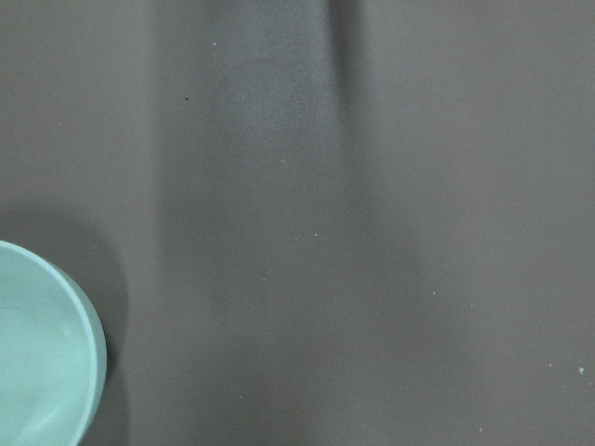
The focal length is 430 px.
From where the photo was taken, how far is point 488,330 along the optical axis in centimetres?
26.8

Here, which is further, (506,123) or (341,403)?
(506,123)

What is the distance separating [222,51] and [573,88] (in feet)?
0.79

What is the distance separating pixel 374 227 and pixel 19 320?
226mm

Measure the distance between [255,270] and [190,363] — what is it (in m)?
0.07

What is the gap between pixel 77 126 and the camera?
284 mm

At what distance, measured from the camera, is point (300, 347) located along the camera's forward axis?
264mm

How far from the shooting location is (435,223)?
27.8 centimetres

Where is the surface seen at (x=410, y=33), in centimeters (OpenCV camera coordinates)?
(7.8, -13.1, 29.9)

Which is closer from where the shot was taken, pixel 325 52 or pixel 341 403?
pixel 341 403

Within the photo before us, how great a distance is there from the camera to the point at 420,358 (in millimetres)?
265

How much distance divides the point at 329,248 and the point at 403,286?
53 millimetres

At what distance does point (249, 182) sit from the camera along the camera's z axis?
0.919 feet

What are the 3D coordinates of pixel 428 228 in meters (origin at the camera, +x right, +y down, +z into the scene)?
(0.083, 0.004, 0.277)

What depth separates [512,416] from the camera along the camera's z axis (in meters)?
0.26

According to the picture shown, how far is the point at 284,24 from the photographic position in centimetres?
29.9

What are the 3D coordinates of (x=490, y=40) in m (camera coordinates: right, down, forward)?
(0.133, -0.126, 0.299)

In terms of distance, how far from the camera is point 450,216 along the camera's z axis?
279 mm

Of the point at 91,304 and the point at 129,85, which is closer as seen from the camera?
the point at 91,304

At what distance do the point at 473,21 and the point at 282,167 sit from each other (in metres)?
0.17

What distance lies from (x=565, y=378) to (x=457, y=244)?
0.10m
